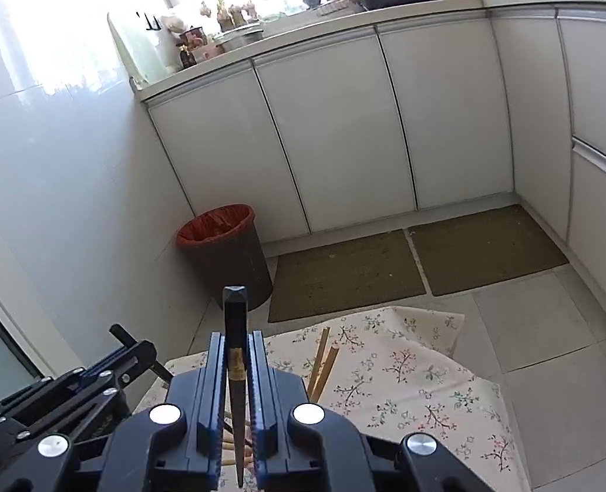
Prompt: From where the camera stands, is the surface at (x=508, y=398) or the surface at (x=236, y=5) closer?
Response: the surface at (x=508, y=398)

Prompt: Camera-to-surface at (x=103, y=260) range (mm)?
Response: roughly 781 mm

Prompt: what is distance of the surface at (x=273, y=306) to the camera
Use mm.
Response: roughly 1168 mm

